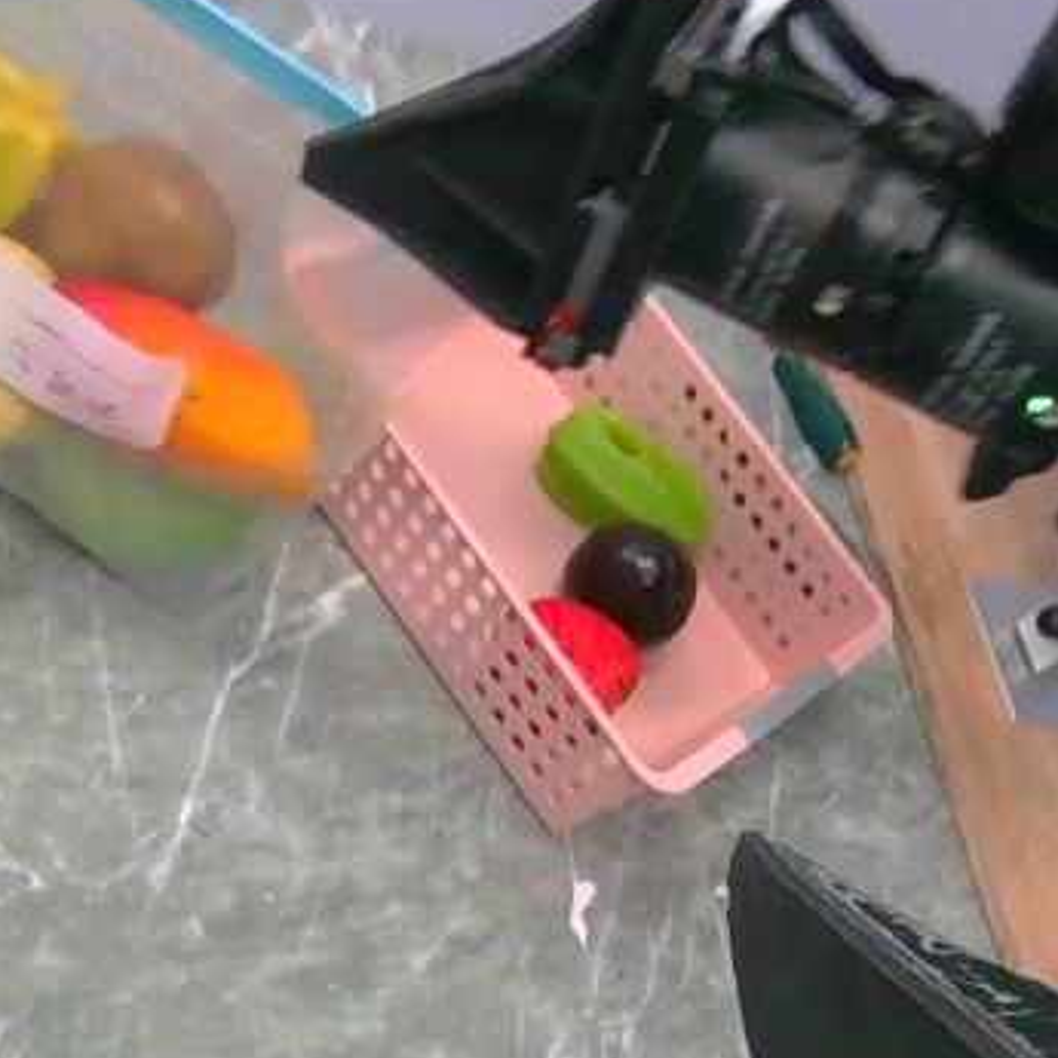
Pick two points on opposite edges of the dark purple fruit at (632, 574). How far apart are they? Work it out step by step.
Real size: about 6.1 cm
Edges: (585, 541), (687, 614)
Apparent size = sqrt((687 - 585)^2 + (614 - 541)^2) = 125 px
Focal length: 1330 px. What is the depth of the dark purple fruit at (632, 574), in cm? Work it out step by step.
Depth = focal length * real size / apparent size = 1330 * 6.1 / 125 = 64.9 cm
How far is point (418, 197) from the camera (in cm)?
35.2
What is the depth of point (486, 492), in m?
0.694
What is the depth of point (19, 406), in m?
0.475
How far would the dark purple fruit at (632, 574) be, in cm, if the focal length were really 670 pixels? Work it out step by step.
Depth = focal length * real size / apparent size = 670 * 6.1 / 125 = 32.7 cm
